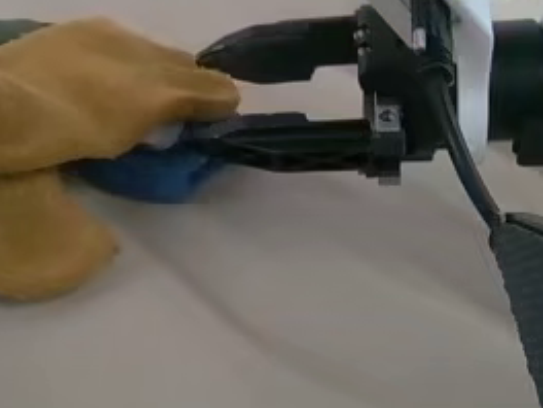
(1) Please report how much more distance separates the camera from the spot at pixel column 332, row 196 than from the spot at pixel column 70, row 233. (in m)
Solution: 0.10
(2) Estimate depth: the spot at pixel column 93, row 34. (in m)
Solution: 0.37
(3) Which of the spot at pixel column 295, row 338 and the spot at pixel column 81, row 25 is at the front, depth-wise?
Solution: spot at pixel column 295, row 338
